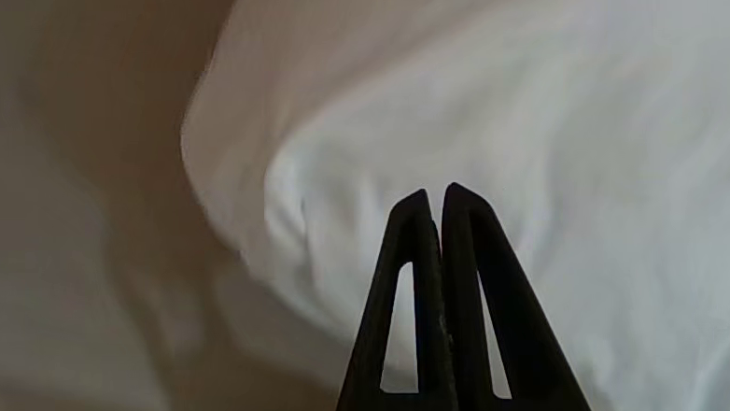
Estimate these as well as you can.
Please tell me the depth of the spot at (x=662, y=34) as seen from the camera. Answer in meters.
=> Around 0.305 m.
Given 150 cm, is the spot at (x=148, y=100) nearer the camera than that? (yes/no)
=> Yes
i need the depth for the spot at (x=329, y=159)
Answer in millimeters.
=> I'd estimate 284 mm.
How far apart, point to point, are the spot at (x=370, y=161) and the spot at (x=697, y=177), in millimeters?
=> Just about 174 mm.
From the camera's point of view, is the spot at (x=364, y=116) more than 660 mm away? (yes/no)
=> No
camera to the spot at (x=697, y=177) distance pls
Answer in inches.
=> The depth is 12.2 in.
